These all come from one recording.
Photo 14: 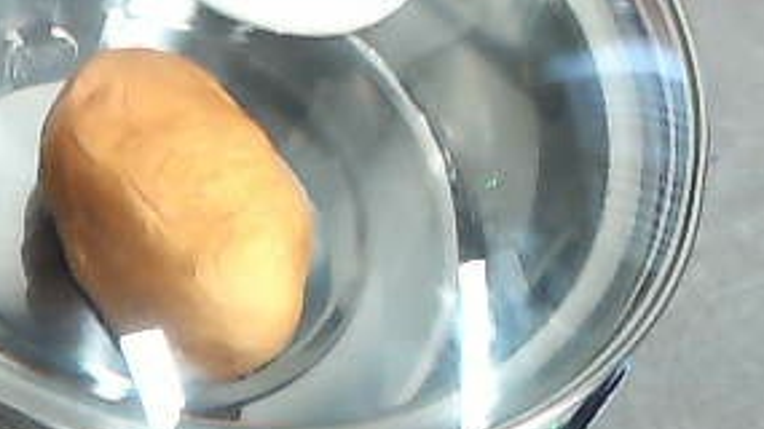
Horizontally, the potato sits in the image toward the left.
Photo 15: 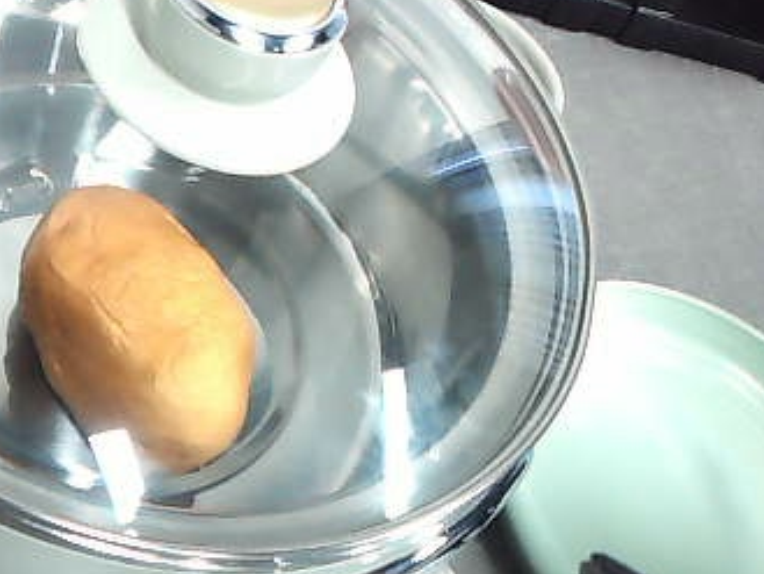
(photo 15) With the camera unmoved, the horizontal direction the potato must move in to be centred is right.
